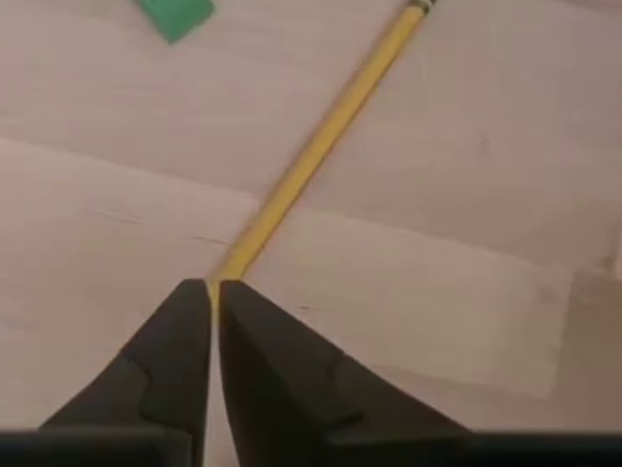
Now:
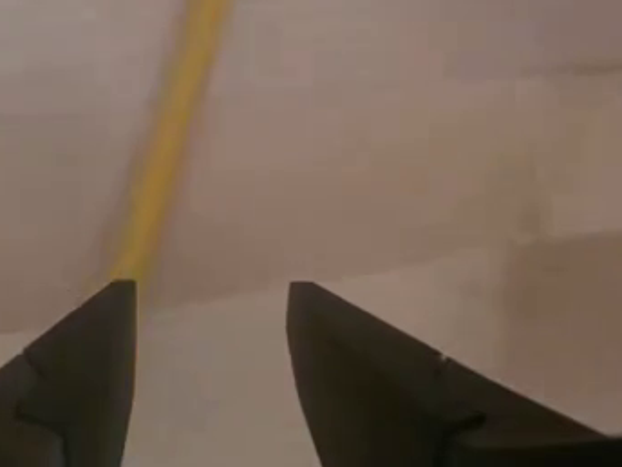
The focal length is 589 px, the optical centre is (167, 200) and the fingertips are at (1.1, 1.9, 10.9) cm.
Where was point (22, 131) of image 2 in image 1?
[264, 66]
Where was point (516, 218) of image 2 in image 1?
[591, 252]
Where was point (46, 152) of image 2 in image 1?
[273, 85]
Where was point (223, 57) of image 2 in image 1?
[403, 64]
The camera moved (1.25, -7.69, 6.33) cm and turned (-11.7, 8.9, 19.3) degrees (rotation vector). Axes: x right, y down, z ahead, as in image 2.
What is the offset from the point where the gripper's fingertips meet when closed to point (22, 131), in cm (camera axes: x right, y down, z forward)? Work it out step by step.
In image 1: (264, 66)
Lens distortion: small
Corrected for the turn = (264, 66) rotated by (11.7, -8.9, -19.3) degrees = (103, -76)
Shift in y = -76 − 131 = -207 px
Pixels from centre = -76 − 200 = -276 px
Depth = (focal length × move down − pixels from centre × move ahead) / shift = (589 × (-7.69) − (-276) × 6.33) / (-207) = (-4529.41 − (-1747.08)) / (-207) = -2782.33 / (-207) = 13.4 cm
Right of the camera = (x − centre x) × depth / focal length = (22 − 167) × 13.4 / 589 = -3.3 cm
Down from the camera = (y − centre y) × depth / focal length = (131 − 200) × 13.4 / 589 = -1.6 cm
From the fingertips = (right, down, depth) − fingertips = (-3.3, -1.6, 13.4) − (1.1, 1.9, 10.9) = (-4.4, -3.5, 2.5) cm
Would closing now pinch that exact spot? no
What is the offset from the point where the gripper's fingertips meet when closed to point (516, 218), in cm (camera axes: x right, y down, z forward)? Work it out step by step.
In image 1: (591, 252)
Lens distortion: small
Corrected for the turn = (591, 252) rotated by (11.7, -8.9, -19.3) degrees = (450, 15)
Shift in y = 15 − 218 = -203 px
Pixels from centre = 15 − 200 = -185 px
Depth = (focal length × move down − pixels from centre × move ahead) / shift = (589 × (-7.69) − (-185) × 6.33) / (-203) = (-4529.41 − (-1171.05)) / (-203) = -3358.36 / (-203) = 16.5 cm
Right of the camera = (x − centre x) × depth / focal length = (516 − 167) × 16.5 / 589 = 9.8 cm
Down from the camera = (y − centre y) × depth / focal length = (218 − 200) × 16.5 / 589 = 0.5 cm
From the fingertips = (right, down, depth) − fingertips = (9.8, 0.5, 16.5) − (1.1, 1.9, 10.9) = (8.7, -1.4, 5.6) cm
Would closing now pinch that exact spot? no
